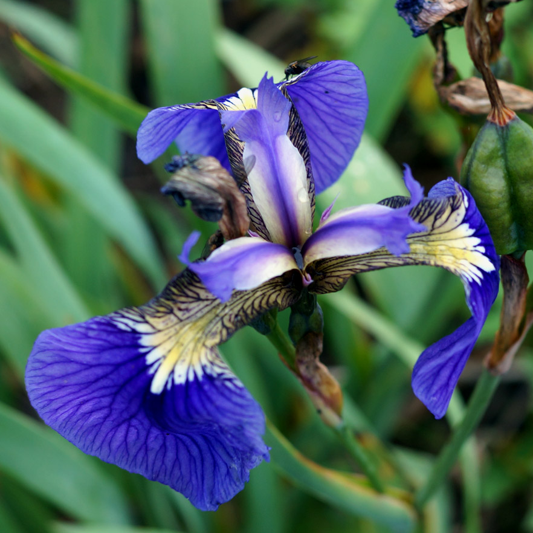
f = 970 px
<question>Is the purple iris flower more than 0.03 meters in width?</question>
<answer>Yes</answer>
